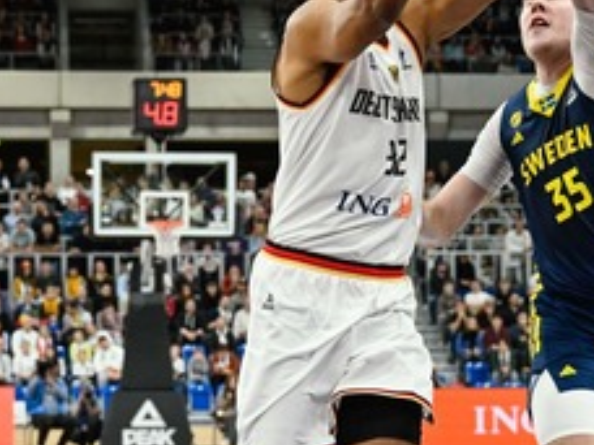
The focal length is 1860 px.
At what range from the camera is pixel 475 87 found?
34.4 meters

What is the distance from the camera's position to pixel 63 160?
112 ft

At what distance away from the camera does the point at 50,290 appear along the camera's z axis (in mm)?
27640

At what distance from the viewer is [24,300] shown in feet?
89.4

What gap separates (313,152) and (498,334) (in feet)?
70.0

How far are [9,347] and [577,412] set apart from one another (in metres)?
20.6

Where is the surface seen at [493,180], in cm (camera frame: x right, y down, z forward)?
(64, -14, 604)

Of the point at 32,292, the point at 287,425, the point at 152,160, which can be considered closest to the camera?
the point at 287,425

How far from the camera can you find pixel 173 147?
35.8m

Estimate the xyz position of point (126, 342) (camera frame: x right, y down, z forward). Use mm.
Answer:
(-1882, 1326, 20660)

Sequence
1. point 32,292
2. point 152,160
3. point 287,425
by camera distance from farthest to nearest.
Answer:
1. point 32,292
2. point 152,160
3. point 287,425

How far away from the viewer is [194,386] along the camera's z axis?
83.9 ft

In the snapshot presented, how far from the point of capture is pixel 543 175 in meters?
5.81

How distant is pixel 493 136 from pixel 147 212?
1546 cm

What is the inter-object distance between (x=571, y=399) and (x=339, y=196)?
0.98 m

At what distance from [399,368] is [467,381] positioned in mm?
21268

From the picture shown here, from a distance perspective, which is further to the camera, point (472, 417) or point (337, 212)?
point (472, 417)

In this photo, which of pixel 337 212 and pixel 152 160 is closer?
pixel 337 212

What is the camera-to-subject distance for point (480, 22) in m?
36.4

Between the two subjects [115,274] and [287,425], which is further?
[115,274]

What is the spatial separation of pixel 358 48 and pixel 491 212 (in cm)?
2784

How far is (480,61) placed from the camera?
34.8 m

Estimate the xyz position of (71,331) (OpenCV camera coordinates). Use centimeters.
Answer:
(-304, 148, 2527)
